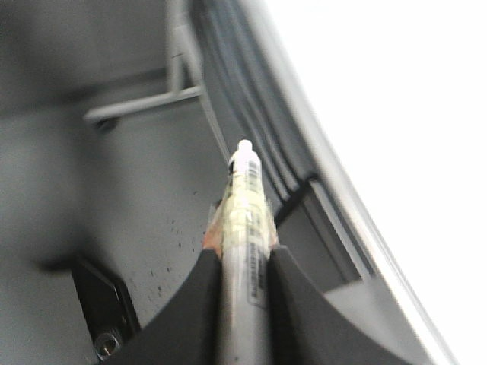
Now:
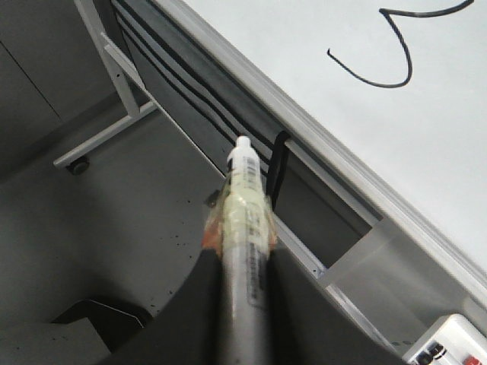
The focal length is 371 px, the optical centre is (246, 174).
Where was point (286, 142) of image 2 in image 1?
[311, 181]
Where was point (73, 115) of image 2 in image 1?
[117, 78]
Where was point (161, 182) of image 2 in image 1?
[176, 165]
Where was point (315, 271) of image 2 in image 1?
hidden
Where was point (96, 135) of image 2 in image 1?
[131, 103]
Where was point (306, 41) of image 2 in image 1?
[366, 115]
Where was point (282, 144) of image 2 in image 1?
[306, 181]
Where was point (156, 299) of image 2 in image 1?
[137, 275]
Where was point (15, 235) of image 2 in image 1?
[27, 169]
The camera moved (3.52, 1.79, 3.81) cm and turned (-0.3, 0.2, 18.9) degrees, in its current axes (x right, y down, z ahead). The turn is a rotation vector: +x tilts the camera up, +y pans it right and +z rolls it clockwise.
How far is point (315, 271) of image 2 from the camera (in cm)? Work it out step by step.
In image 1: hidden, so can't triangulate
Depth by eye ~ 66.1 cm
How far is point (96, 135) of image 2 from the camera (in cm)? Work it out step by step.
In image 1: (131, 103)
Lens distortion: small
Without the rotation = (131, 103) rotated by (0.3, -0.2, -18.9) degrees = (112, 142)
Disparity in x = 112 - 96 = 16 px
Pixels from centre = 112 - 246 = -134 px
Depth = (focal length * move right - pixels from centre * move ahead) / disparity = (371 * 3.52 - (-134) * 3.81) / 16 = (1305.92 - (-510.54)) / 16 = 1816.46 / 16 = 113.5 cm
